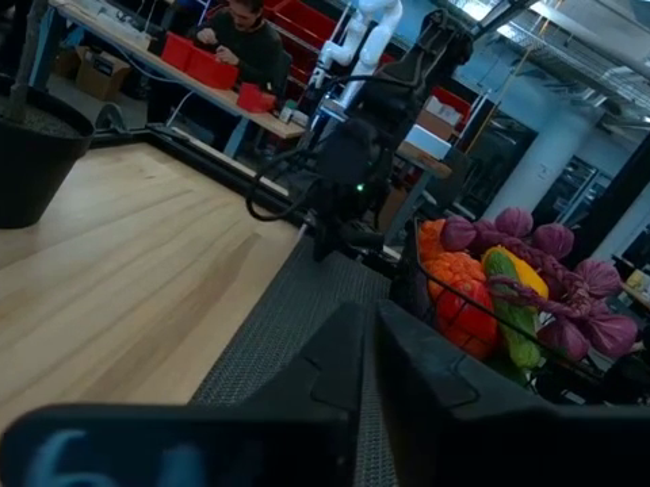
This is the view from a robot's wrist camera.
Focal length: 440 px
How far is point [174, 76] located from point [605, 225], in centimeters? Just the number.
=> 191.4
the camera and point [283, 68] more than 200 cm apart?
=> yes
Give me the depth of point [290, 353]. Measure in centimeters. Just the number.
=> 42.4
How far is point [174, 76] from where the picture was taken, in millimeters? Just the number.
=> 2035
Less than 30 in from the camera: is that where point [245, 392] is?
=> yes
